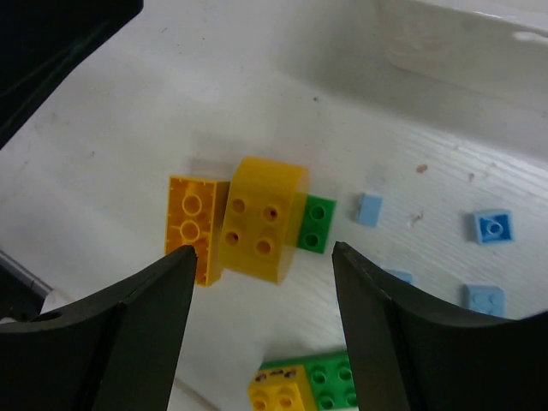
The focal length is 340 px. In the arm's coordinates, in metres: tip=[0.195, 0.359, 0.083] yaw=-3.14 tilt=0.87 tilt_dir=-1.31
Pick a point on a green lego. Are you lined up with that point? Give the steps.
Green lego: pixel (318, 210)
Spot straight below the gripper: (271, 247)
Error right in the image ≈ 0.016 m
Error up in the image ≈ 0.016 m
Image right, in the arm's axes = (cos(yaw), sin(yaw)) = (cos(-3.14), sin(-3.14)) = (-1.000, -0.002)
Image up, in the arm's axes = (-sin(yaw), cos(yaw)) = (0.002, -1.000)
Move = error right × image right + error up × image up = 0.016 × (-1.000, -0.002) + 0.016 × (0.002, -1.000) = (-0.016, -0.016) m
New position = tip + move = (0.195, 0.359) + (-0.016, -0.016) = (0.179, 0.343) m
Distance to move = √((-0.016)² + (-0.016)²) = 0.023 m
Lined up (within 0.02 m)? 0.023 ≥ 0.02, so no
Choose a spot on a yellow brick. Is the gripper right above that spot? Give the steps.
Yellow brick: pixel (269, 188)
Spot straight below the gripper: (271, 247)
Error right in the image ≈ -0.001 m
Error up in the image ≈ 0.028 m
Image right, in the arm's axes = (cos(yaw), sin(yaw)) = (cos(-3.14), sin(-3.14)) = (-1.000, -0.002)
Image up, in the arm's axes = (-sin(yaw), cos(yaw)) = (0.002, -1.000)
Move = error right × image right + error up × image up = -0.001 × (-1.000, -0.002) + 0.028 × (0.002, -1.000) = (0.001, -0.028) m
New position = tip + move = (0.195, 0.359) + (0.001, -0.028) = (0.196, 0.331) m
Distance to move = √(0.001² + (-0.028)²) = 0.028 m
Lined up (within 0.02 m)? 0.028 ≥ 0.02, so no
